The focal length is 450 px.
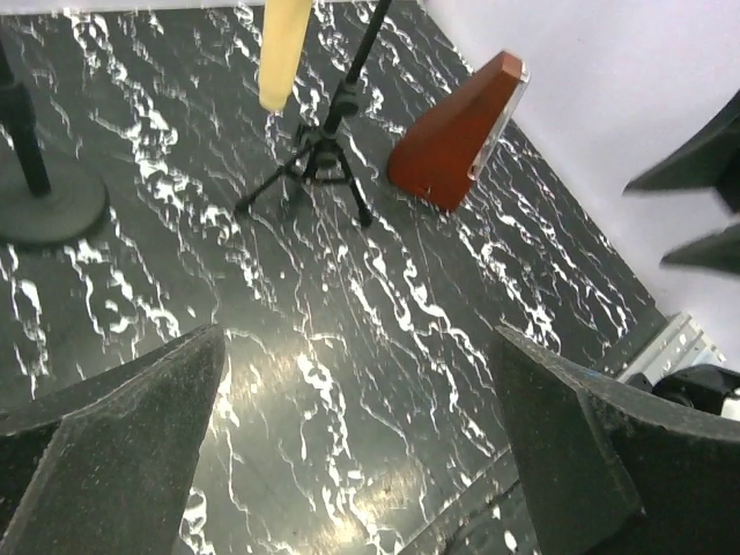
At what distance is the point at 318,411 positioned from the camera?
44.2cm

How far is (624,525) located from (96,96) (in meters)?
0.60

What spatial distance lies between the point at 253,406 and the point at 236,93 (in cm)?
39.9

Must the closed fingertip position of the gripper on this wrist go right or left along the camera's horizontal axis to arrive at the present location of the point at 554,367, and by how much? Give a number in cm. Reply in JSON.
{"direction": "right", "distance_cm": 4.6}

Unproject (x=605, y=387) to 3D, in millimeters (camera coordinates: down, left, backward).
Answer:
(22, -50, -92)

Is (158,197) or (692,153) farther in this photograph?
(158,197)

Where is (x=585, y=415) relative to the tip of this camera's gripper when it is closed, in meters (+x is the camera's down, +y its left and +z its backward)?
(0.008, -0.045, 0.062)

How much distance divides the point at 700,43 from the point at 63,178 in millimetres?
786

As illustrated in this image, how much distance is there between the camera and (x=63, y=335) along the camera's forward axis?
1.265 ft

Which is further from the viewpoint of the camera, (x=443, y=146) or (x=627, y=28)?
(x=627, y=28)

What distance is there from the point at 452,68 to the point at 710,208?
465mm

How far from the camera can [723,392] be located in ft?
1.47

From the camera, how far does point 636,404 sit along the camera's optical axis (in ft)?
0.27

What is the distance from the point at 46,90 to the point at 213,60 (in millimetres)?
200

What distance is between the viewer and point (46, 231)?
40.5 centimetres

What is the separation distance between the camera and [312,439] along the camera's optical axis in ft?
1.40

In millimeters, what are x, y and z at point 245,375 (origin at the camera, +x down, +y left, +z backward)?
(89, 110, -431)

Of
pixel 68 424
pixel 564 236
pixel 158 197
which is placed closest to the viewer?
pixel 68 424

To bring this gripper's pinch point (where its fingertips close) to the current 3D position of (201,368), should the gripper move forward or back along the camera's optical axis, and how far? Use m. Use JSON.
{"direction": "back", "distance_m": 0.020}

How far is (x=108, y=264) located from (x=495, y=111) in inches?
17.12

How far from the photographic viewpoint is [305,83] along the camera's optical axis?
0.64 m

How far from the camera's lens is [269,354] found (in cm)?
44.8

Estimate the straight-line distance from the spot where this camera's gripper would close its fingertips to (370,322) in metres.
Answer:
0.36

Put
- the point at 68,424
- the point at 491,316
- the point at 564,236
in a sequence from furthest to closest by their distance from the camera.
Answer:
the point at 564,236 → the point at 491,316 → the point at 68,424

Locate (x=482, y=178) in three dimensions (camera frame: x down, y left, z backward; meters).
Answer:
(-0.158, -0.186, -0.696)

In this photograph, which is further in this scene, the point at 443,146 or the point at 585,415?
the point at 443,146

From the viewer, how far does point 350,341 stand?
1.604 feet
